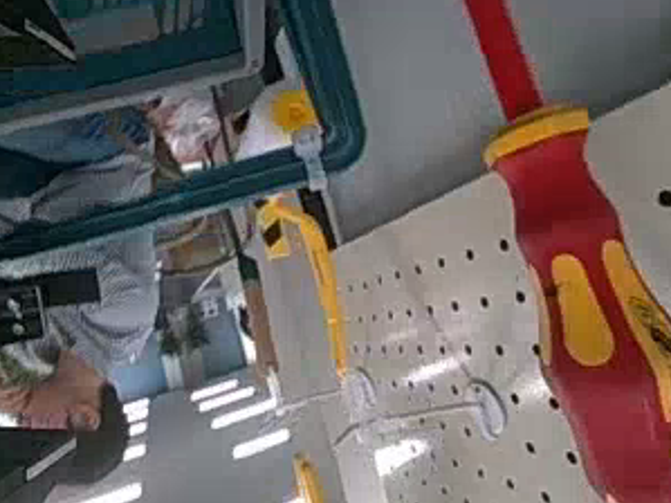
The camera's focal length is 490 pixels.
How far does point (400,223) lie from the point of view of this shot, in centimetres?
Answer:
Around 34.9 centimetres.
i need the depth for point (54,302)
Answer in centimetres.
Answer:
Around 33.7 centimetres.
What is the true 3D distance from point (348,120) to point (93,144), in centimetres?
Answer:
Around 112.2 centimetres.
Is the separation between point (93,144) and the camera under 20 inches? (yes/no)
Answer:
No.
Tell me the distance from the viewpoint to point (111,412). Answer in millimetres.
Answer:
Around 1086 millimetres.
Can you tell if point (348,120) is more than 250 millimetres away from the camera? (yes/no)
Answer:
No.
